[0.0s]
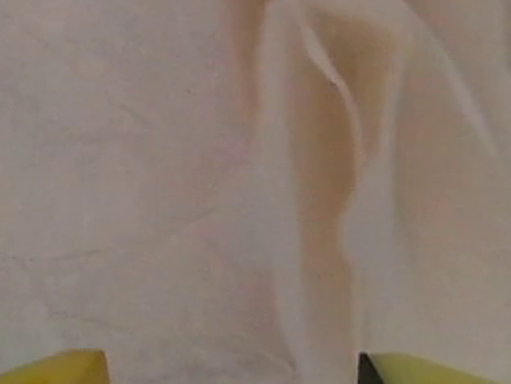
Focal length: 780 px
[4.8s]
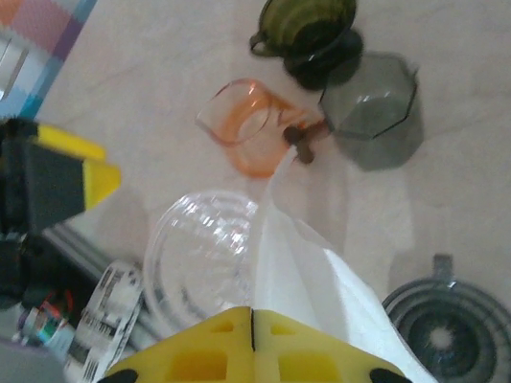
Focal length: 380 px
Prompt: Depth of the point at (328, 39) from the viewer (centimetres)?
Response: By my estimate, the point at (328, 39) is 42.8cm from the camera.

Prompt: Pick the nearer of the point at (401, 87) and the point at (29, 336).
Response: Of the point at (401, 87) and the point at (29, 336), the camera is closer to the point at (401, 87).

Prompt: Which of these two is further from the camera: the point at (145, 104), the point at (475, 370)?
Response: Comparing the point at (475, 370) and the point at (145, 104), the more distant object is the point at (145, 104).

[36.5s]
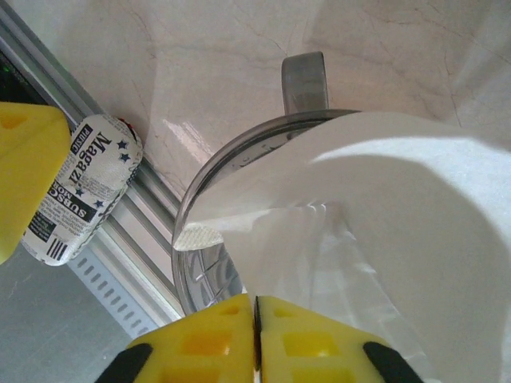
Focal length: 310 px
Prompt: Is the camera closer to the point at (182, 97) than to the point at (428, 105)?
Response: no

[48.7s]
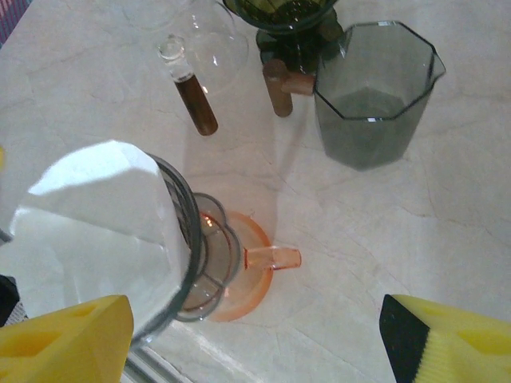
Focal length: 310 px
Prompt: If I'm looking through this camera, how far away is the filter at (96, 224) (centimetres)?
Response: Along the camera's viewing axis, the filter at (96, 224) is 16.2cm out.

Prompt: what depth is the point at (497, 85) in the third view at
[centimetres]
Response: Seen from the camera, the point at (497, 85) in the third view lies at a depth of 21.1cm.

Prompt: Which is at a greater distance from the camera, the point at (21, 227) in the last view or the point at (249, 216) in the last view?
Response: From the camera's viewpoint, the farther of the point at (21, 227) in the last view and the point at (249, 216) in the last view is the point at (249, 216) in the last view.

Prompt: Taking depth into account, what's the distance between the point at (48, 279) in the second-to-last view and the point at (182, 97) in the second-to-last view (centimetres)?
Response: A string stretched from the point at (48, 279) in the second-to-last view to the point at (182, 97) in the second-to-last view would measure 26.8cm.

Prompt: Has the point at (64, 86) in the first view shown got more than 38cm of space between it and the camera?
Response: no

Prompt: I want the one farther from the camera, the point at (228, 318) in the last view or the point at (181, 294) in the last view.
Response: Of the point at (228, 318) in the last view and the point at (181, 294) in the last view, the camera is farther from the point at (228, 318) in the last view.

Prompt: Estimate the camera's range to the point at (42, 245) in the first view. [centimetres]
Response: Looking through the camera, the point at (42, 245) in the first view is about 23.9cm away.

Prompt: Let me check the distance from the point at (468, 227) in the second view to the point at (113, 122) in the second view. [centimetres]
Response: The point at (468, 227) in the second view and the point at (113, 122) in the second view sit about 50.5cm from each other.

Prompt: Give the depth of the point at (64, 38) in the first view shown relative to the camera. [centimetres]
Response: The point at (64, 38) in the first view shown has a depth from the camera of 24.1cm.

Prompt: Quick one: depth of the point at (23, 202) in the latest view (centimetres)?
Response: In camera coordinates, the point at (23, 202) in the latest view has a depth of 17.0cm.

